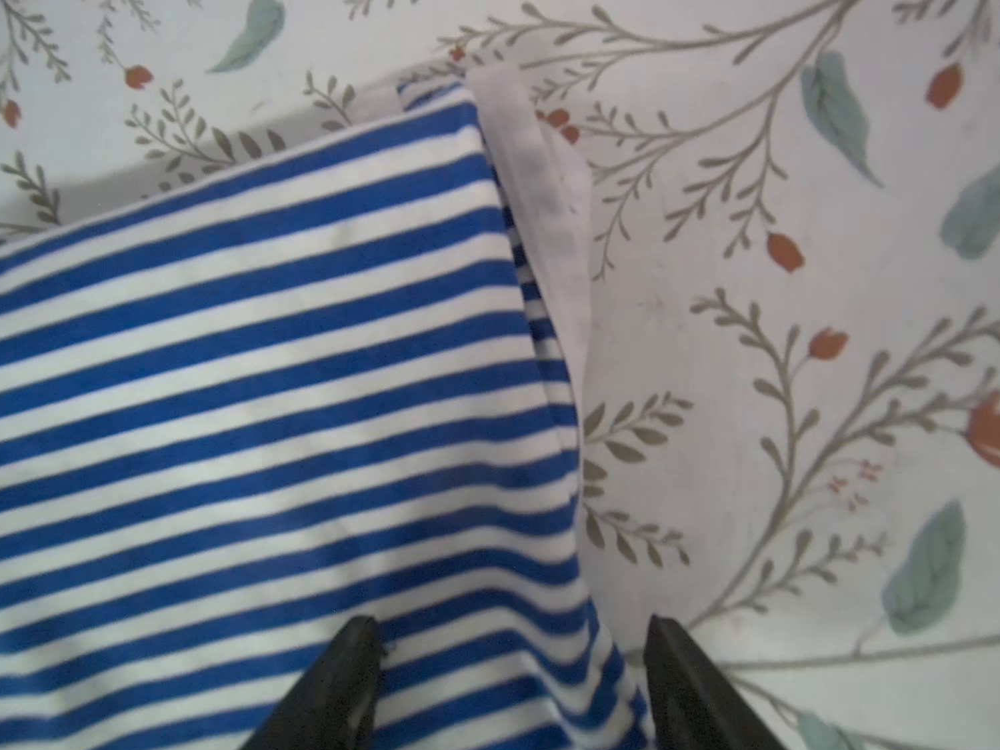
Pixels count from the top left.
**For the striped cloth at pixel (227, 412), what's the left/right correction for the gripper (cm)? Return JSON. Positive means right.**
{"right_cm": -6.2}

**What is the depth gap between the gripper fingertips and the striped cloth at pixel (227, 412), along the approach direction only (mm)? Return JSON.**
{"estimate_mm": 25}

